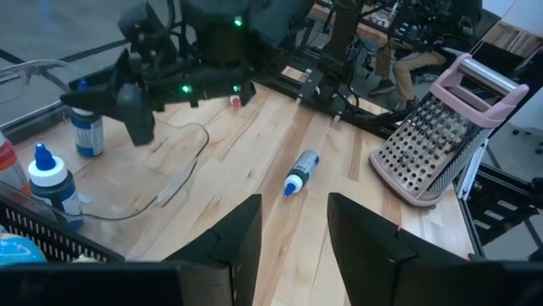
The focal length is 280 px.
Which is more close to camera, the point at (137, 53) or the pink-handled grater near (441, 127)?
The point at (137, 53)
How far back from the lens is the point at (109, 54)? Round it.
229 cm
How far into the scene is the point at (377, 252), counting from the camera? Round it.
7 cm
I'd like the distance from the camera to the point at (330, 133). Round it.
66 cm
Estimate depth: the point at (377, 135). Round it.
72 cm
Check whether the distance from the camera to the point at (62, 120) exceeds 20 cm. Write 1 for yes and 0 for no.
1
